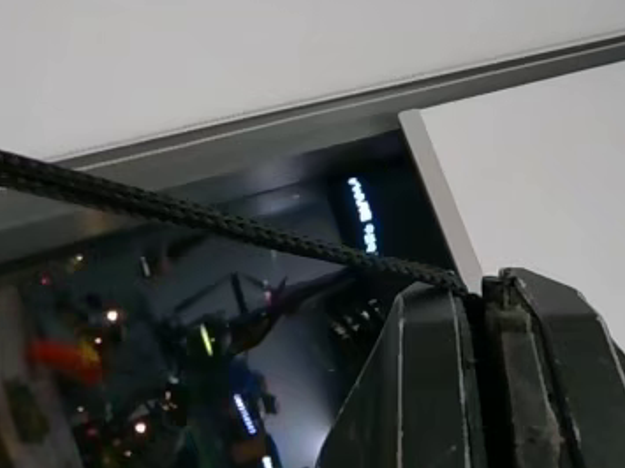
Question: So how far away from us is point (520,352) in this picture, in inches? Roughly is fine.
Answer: That's 3 inches.

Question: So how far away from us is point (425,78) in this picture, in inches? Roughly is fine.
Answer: That's 30 inches.

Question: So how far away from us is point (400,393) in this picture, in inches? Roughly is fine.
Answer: That's 3 inches.

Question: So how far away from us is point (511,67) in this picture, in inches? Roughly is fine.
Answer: That's 31 inches.

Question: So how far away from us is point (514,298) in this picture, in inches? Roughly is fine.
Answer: That's 3 inches.

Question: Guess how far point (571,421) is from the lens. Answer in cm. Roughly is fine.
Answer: 6 centimeters, roughly.

